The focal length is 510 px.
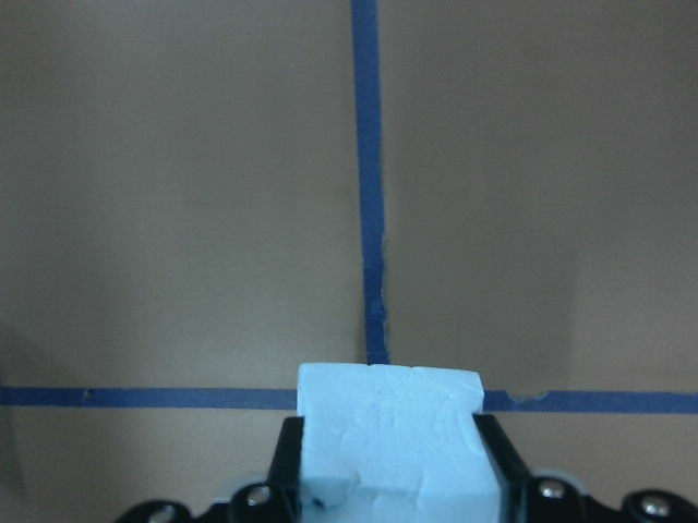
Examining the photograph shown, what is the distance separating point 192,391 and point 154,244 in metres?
0.071

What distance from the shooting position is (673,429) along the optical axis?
0.694 ft

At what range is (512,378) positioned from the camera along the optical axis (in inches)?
8.51

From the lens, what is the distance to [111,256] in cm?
23.0

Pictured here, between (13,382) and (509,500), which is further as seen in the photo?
(13,382)

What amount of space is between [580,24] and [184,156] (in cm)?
16.5

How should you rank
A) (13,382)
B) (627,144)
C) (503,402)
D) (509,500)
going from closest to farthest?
1. (509,500)
2. (627,144)
3. (503,402)
4. (13,382)

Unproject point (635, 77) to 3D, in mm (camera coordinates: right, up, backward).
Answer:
(106, 69, -188)

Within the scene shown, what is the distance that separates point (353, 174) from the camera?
209 millimetres

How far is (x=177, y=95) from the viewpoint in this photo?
0.696 ft

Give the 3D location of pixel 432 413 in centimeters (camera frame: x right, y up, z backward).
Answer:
(2.6, -4.8, -16.0)

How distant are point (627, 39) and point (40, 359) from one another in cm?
29.0

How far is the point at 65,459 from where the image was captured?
0.253 meters

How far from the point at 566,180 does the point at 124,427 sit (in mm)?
230

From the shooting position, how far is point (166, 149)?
0.713ft

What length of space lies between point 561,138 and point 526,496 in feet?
0.453

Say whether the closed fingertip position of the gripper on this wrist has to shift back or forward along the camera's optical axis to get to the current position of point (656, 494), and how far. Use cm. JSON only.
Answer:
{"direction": "back", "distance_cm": 5.7}

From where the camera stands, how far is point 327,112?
0.675ft

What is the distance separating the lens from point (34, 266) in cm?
23.6

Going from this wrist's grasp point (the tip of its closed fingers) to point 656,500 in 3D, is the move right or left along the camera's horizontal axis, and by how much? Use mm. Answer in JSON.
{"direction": "right", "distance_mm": 50}

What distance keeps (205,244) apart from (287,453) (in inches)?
4.64

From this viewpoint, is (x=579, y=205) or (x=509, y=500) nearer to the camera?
(x=509, y=500)

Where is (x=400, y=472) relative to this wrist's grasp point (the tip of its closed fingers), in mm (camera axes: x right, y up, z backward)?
(2, 0, 22)

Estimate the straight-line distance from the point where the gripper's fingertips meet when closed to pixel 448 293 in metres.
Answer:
0.075

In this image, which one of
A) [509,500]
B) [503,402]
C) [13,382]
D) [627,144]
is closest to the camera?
[509,500]

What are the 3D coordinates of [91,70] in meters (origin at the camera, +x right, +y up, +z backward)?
(-0.110, 0.082, -0.215)

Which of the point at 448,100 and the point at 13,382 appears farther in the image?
the point at 13,382
